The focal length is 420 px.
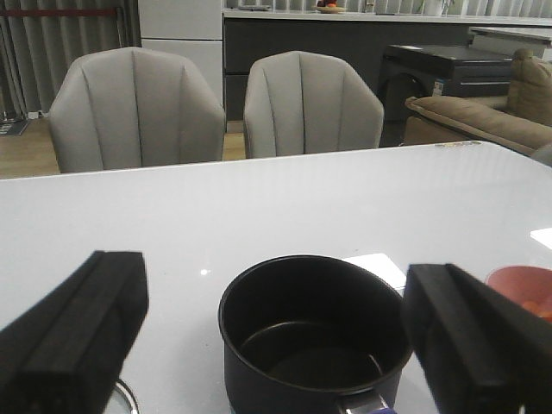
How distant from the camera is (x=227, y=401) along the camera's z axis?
38.7 centimetres

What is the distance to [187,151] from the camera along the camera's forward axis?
131.4 centimetres

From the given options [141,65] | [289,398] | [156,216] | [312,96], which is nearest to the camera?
[289,398]

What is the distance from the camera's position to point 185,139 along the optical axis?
130.5cm

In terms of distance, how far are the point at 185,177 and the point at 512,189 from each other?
0.65 meters

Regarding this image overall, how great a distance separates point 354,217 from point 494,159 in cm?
49.0

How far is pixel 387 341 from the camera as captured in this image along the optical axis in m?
0.40

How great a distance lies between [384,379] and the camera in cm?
30.6

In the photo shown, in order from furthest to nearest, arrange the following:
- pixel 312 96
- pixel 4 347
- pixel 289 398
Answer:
pixel 312 96 → pixel 289 398 → pixel 4 347

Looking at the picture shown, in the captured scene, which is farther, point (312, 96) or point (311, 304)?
point (312, 96)

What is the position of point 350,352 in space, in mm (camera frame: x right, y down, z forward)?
(76, 168, 435)

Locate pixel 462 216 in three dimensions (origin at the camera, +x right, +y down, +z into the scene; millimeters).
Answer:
(323, 49, 738)

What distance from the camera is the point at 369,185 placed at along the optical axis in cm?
83.7

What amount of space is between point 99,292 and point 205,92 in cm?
123.9

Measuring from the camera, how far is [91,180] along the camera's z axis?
803mm

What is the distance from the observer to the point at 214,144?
4.185 feet

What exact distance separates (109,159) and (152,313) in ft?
2.96

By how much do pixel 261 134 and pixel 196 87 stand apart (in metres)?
0.24

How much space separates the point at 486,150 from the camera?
105.2 cm

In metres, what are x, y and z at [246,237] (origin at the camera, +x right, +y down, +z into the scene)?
(-0.047, 0.076, 0.646)

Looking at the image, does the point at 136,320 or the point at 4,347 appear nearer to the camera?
the point at 4,347

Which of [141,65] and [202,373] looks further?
[141,65]

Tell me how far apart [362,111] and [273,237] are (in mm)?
855
